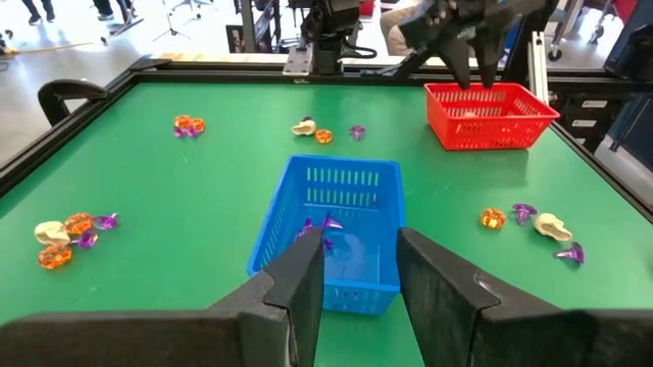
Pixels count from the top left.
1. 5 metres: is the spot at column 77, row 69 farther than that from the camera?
No
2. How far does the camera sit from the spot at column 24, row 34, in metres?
3.61 metres
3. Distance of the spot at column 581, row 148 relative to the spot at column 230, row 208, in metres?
0.49 metres
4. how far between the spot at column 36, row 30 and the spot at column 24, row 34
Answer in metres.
0.15 metres
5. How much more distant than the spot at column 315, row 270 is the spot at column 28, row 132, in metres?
2.07 metres
